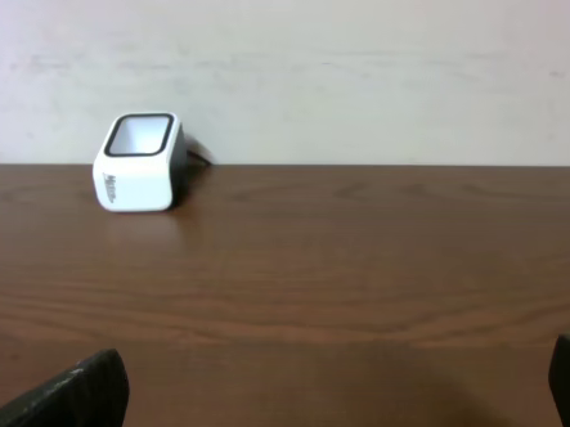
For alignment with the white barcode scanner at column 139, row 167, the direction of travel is left.
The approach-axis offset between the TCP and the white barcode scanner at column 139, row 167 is 38 cm.
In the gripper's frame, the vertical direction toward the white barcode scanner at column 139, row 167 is down.
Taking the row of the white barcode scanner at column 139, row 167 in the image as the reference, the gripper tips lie below it.
